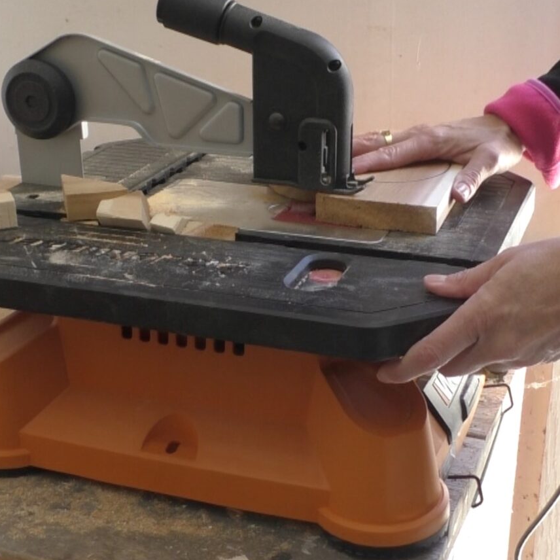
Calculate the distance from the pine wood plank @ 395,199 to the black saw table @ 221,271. 0.194m.
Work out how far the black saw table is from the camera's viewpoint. 1.020m.
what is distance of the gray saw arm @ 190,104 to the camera 1.145m.
